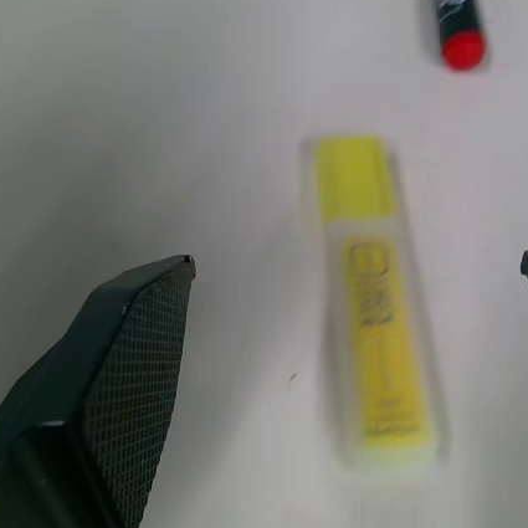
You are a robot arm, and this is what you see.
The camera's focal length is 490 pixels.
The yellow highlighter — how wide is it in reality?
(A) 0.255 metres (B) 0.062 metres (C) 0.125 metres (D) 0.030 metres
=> (D) 0.030 metres
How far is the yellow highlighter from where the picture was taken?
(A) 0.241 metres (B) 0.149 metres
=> (B) 0.149 metres
